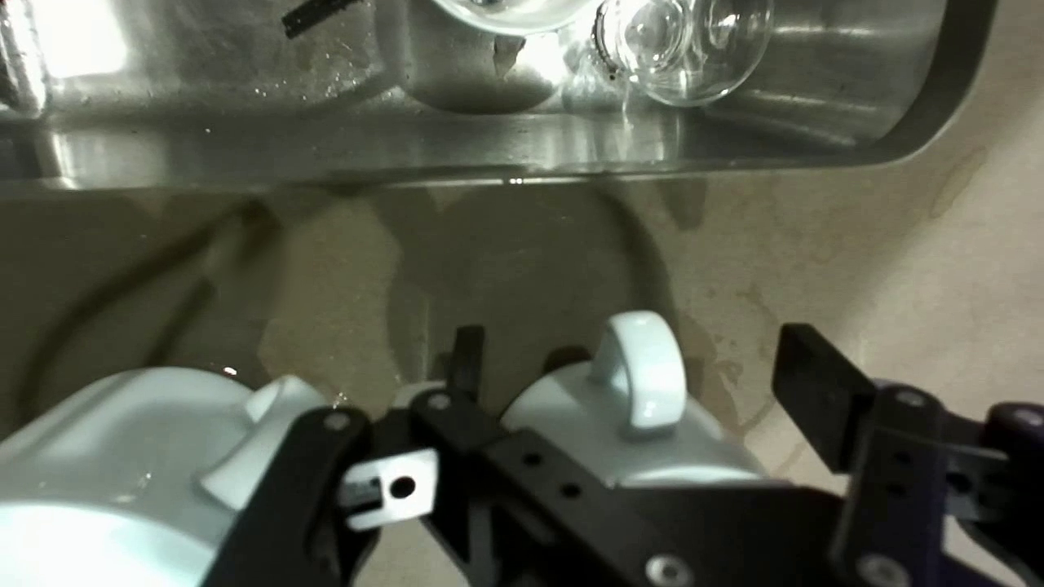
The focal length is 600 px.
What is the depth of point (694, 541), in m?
0.080
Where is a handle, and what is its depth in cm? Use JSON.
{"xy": [636, 365], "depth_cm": 14.6}
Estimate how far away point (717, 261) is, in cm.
19.9
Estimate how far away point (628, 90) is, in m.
0.354
